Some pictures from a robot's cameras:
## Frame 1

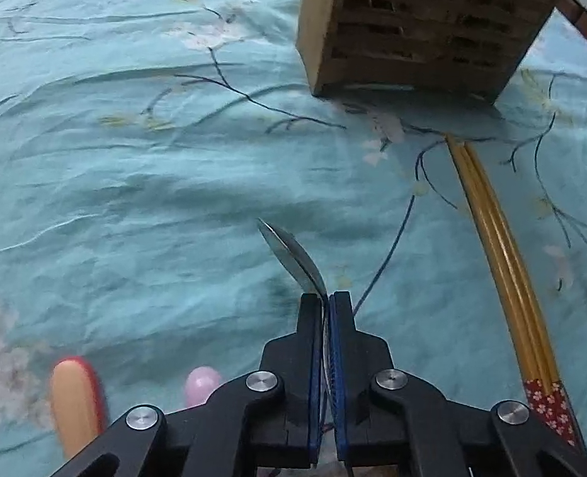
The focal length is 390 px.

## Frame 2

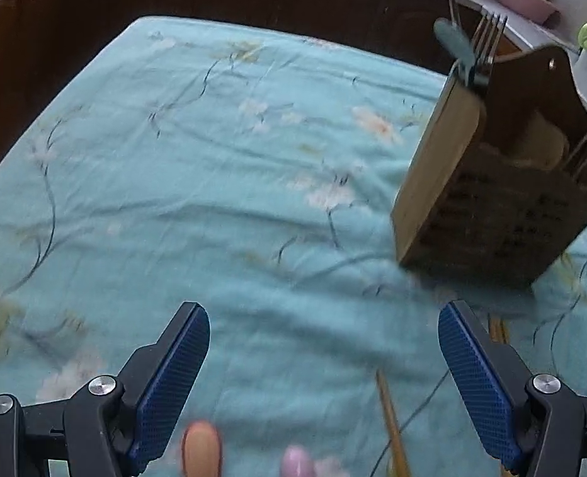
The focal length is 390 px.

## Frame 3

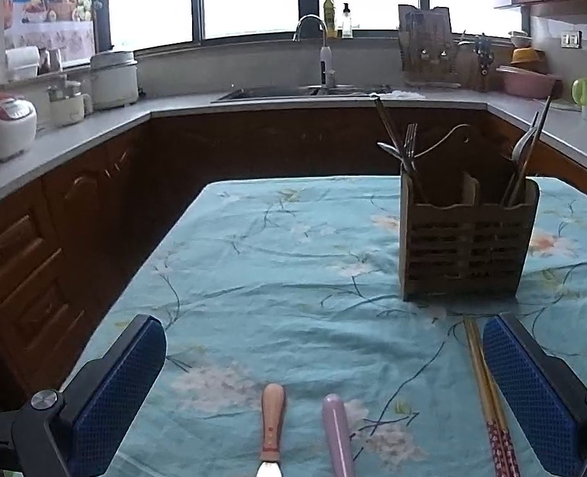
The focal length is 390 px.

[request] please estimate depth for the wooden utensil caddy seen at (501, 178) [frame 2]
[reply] 25.0 centimetres.
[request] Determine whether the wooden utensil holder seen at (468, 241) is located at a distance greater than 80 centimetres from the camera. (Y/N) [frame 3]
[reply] N.
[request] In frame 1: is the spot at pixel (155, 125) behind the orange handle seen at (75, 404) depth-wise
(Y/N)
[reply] Y.
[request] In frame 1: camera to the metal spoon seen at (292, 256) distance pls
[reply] 15.7 centimetres.
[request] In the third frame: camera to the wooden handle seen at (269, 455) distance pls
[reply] 27.4 centimetres.
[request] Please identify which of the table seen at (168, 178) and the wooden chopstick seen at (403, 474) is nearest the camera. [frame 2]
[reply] The wooden chopstick.
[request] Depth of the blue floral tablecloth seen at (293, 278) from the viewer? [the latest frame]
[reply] 51.4 centimetres.
